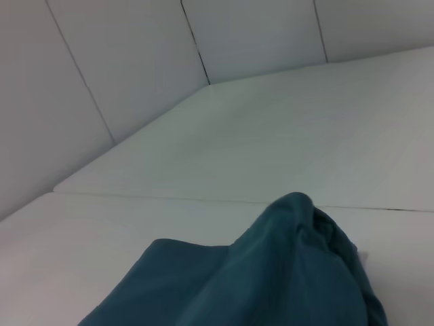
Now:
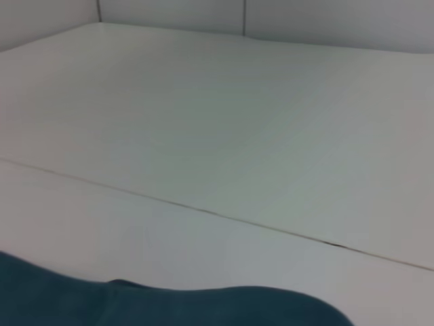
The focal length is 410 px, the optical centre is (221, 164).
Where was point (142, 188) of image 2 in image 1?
[249, 198]
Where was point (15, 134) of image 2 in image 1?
[163, 180]
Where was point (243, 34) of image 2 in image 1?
[326, 62]
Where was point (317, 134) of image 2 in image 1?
[385, 131]
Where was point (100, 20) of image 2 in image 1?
[209, 82]
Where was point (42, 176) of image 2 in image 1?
[184, 203]
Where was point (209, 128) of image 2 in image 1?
[297, 146]
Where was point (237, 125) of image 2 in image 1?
[319, 139]
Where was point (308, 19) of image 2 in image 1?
[379, 32]
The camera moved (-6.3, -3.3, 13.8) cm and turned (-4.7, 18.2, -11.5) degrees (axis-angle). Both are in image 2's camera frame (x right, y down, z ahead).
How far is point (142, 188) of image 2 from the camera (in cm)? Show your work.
In image 1: (249, 198)
Lens distortion: small
Without the rotation = (249, 198) rotated by (4.7, -18.2, 11.5) degrees = (113, 156)
Disparity in y = 156 − 188 = -32 px
Pixels from centre = 156 − 164 = -8 px
Depth = (focal length × move down − pixels from centre × move ahead) / disparity = (410 × (-3.3) − (-8) × 13.8) / (-32) = (-1353 − (-110.4)) / (-32) = -1242.6 / (-32) = 38.8 cm
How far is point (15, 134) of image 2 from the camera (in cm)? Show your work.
In image 1: (163, 180)
Lens distortion: small
Without the rotation = (163, 180) rotated by (4.7, -18.2, 11.5) degrees = (21, 119)
Disparity in y = 119 − 134 = -15 px
Pixels from centre = 119 − 164 = -45 px
Depth = (focal length × move down − pixels from centre × move ahead) / disparity = (410 × (-3.3) − (-45) × 13.8) / (-15) = (-1353 − (-621)) / (-15) = -732 / (-15) = 48.8 cm
